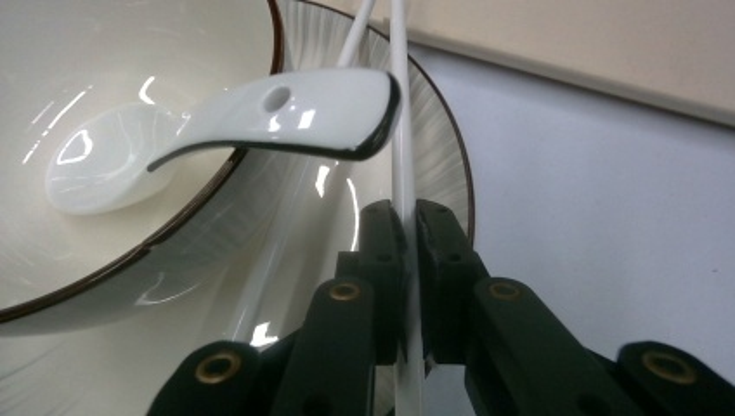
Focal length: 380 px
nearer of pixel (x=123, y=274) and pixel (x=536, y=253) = pixel (x=123, y=274)
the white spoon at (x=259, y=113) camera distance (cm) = 6.7
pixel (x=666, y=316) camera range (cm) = 13.2
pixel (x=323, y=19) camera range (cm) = 15.1
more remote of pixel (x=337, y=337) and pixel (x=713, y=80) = pixel (x=713, y=80)
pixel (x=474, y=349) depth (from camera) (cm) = 7.4
